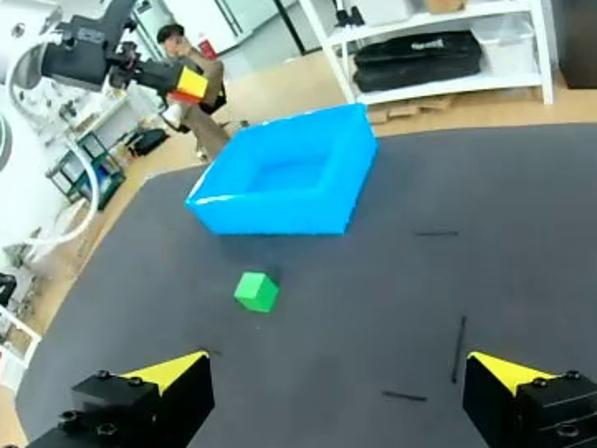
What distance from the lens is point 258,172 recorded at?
22.58 inches

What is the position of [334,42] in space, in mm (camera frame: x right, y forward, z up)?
(164, 1676, 967)

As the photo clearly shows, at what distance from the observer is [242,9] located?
3.488 m

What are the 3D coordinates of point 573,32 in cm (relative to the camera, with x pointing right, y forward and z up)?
(130.2, 113.6, 99.3)

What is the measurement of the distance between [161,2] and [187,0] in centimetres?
45.5

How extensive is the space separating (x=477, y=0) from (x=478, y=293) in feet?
5.347

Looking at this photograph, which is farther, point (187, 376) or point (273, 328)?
point (273, 328)

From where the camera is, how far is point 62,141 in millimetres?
3840

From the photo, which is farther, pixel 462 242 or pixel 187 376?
pixel 462 242

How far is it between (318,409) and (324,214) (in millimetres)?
197

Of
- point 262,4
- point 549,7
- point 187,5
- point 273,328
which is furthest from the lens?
point 187,5

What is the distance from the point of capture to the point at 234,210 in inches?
17.00

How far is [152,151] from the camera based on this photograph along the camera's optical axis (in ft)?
12.964

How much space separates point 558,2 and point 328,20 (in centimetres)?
243.8

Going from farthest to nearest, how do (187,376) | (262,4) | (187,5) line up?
(187,5), (262,4), (187,376)

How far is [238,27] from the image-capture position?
368.0 cm

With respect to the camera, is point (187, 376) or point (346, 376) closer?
point (187, 376)

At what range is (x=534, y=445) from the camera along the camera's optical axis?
0.053 m

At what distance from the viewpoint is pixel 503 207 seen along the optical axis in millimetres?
307

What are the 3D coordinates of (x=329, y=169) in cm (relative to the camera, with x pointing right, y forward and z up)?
(3.2, 35.8, 5.6)

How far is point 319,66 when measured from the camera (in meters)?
3.052

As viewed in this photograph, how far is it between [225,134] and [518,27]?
194.9cm

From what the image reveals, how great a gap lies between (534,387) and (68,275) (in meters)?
3.667
